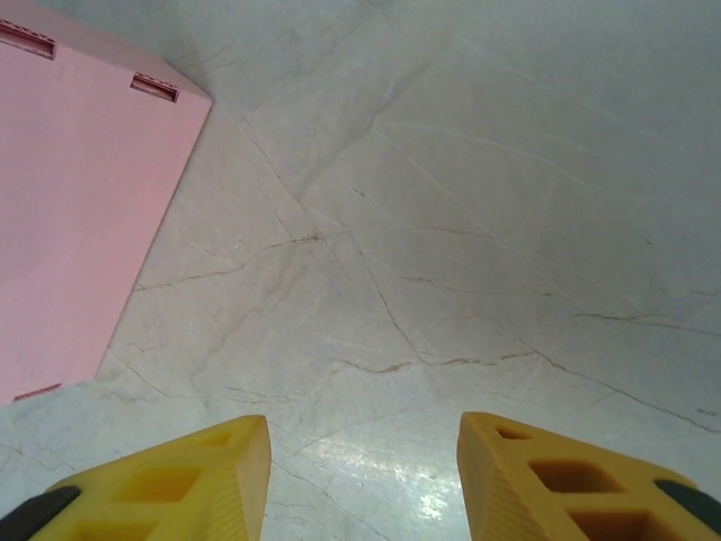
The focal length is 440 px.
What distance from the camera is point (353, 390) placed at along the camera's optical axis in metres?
0.157

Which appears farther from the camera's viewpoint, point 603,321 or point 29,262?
point 29,262

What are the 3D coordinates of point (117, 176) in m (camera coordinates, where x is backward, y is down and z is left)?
(-0.163, -0.035, 0.088)

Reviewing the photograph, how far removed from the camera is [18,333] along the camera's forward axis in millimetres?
169

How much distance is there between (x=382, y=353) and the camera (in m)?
0.152

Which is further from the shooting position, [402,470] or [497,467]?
[402,470]

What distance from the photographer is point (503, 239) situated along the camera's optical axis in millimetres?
133

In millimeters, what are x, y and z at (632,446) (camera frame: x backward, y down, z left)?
(-120, 48, -76)

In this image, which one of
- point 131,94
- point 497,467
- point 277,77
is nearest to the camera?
point 497,467

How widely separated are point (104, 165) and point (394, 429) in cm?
13.7

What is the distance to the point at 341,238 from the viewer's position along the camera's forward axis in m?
0.157

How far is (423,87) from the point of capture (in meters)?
0.142

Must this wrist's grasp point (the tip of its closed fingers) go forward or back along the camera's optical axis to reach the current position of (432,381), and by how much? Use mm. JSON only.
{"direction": "forward", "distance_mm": 52}

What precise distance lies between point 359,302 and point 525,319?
0.055 meters

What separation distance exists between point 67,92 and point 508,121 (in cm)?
13.0

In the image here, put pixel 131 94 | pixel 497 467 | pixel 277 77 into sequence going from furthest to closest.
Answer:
pixel 277 77 → pixel 131 94 → pixel 497 467

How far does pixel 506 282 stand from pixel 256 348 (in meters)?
0.099

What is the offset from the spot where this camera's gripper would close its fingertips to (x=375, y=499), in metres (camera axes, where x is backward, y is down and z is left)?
(-0.062, 0.045, -0.006)

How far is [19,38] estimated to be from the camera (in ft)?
0.371

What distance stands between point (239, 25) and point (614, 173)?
147mm

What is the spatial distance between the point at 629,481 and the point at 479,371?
0.075 meters

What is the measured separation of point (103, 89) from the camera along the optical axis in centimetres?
13.7

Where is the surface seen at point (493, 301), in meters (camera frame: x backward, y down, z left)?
(-0.135, 0.009, -0.042)

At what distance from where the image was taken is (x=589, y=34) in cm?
12.1

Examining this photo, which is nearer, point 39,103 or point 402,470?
point 39,103

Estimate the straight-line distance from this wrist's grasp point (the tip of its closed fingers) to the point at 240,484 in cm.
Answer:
2.8

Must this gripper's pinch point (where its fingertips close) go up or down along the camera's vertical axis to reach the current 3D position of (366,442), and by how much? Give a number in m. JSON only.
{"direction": "down", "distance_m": 0.025}
